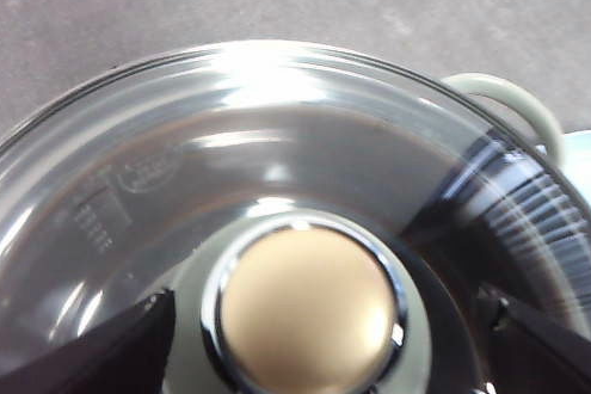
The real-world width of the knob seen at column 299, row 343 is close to 3.8 centimetres.
